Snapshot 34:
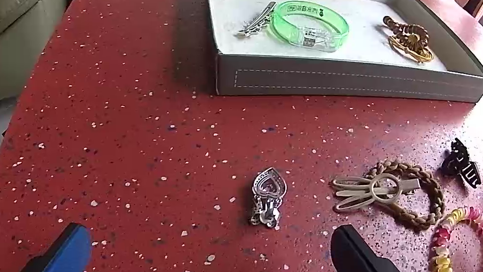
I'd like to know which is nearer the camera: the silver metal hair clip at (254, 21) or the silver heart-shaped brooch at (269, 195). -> It's the silver heart-shaped brooch.
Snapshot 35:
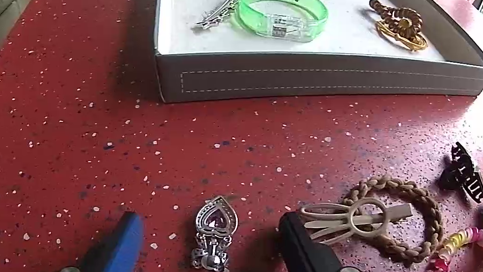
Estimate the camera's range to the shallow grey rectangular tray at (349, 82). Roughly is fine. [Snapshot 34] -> Its depth is about 0.19 m.
